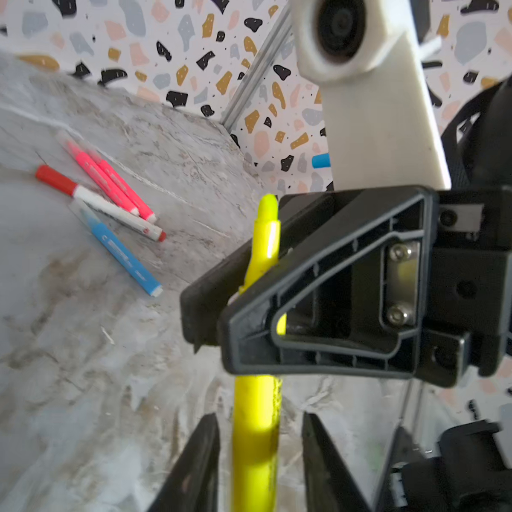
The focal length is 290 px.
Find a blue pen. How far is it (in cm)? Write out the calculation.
Position in the image: (87, 216)
Endpoints: (72, 200), (158, 294)
Span in the image = √((158 − 72)² + (294 − 200)²) = 127 px
Actual span ≈ 13.6 cm
Depth = focal length × actual span ÷ span in the image = 290 × 13.6 ÷ 127 = 31.1 cm
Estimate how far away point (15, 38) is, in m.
0.412
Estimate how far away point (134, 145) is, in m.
0.459
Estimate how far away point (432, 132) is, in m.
0.106
